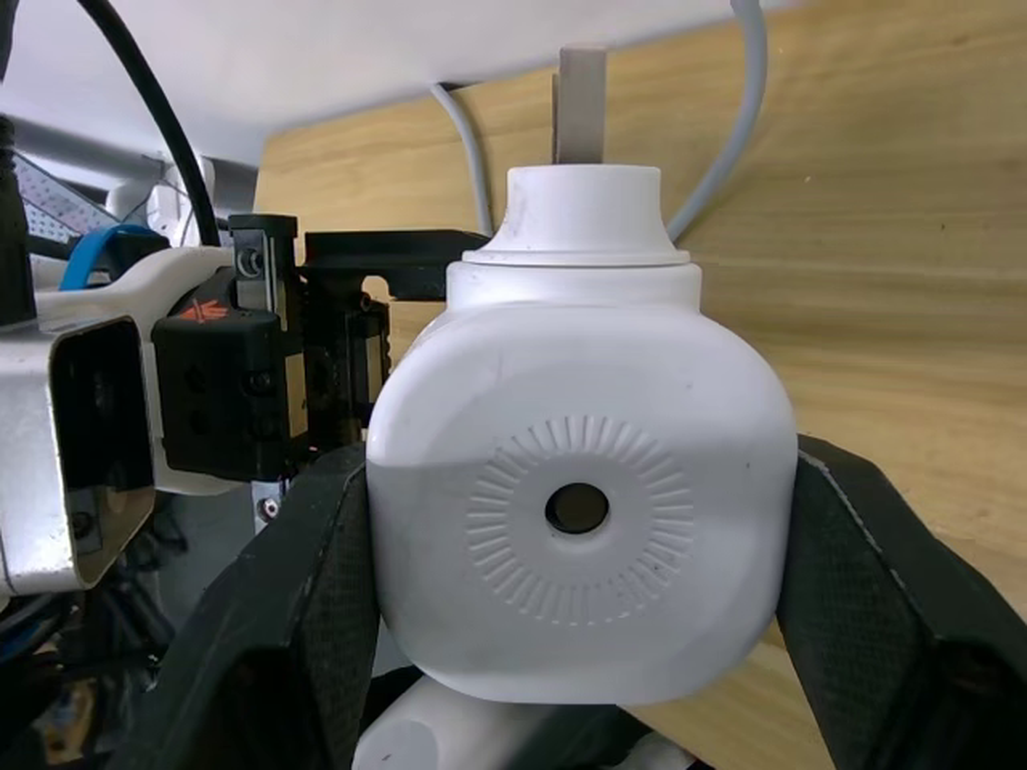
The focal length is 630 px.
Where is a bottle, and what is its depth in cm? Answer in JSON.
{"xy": [583, 449], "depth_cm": 7.8}
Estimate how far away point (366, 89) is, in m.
0.41
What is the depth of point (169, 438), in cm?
13.4
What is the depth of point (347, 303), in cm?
15.8
